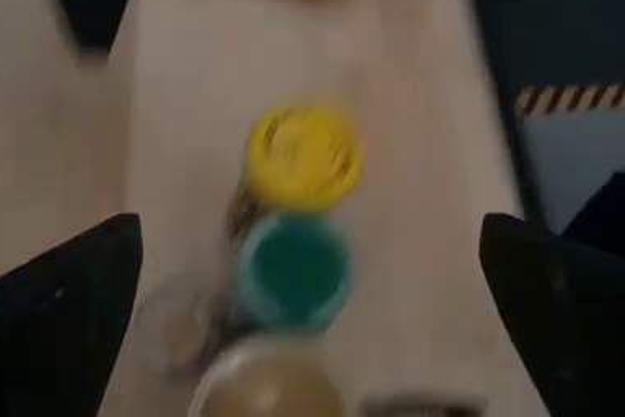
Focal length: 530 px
Hey, can you tell me if the yellow-lidded tin @ 305,153 is narrower than 1.1 inches?
=> nope
Which direction in the image, down or up, should the yellow-lidded tin @ 305,153 be moved toward the green-lidded oregano jar @ 295,269?
=> down
Express, in the camera's frame, the shift needed to bring the green-lidded oregano jar @ 295,269 to the location of the tan-lidded jar @ 267,403: left/right, up/down, forward/back. (Unit: inches)
=> 0.4 inches left, then 1.4 inches down, then 0.9 inches back
